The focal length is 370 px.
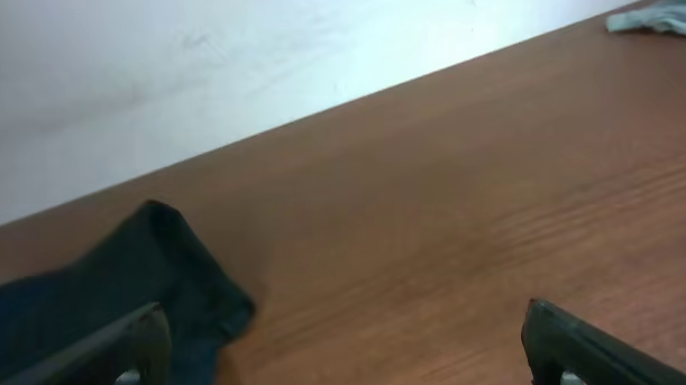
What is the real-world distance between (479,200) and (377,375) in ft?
0.676

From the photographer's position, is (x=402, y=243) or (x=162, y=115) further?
(x=162, y=115)

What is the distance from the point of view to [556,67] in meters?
0.557

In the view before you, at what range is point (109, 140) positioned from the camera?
580mm

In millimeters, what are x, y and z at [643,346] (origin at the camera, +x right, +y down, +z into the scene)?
(200, 102, 237)

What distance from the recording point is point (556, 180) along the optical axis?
37.2 cm

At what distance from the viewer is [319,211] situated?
1.407 feet

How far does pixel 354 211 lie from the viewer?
414mm

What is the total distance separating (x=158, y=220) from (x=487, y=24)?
2.004ft

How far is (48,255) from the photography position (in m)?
0.499

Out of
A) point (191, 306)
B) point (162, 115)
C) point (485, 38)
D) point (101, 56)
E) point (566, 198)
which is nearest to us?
point (191, 306)

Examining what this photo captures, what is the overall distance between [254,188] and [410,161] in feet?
0.700

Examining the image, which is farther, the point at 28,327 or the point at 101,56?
the point at 101,56

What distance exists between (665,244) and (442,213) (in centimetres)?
18.2

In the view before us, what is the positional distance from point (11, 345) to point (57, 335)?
46mm

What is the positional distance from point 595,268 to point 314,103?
18.88 inches

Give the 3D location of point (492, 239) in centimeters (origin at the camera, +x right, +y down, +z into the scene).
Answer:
(13.8, 4.4, 33.5)

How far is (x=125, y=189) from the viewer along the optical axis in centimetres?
59.4

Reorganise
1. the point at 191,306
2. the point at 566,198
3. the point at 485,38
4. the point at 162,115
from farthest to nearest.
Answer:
the point at 485,38, the point at 162,115, the point at 566,198, the point at 191,306

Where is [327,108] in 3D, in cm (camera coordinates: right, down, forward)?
(-2.8, -14.8, 64.3)

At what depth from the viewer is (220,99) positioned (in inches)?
23.21

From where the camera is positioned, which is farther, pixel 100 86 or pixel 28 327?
pixel 100 86

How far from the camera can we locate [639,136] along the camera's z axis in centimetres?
39.2
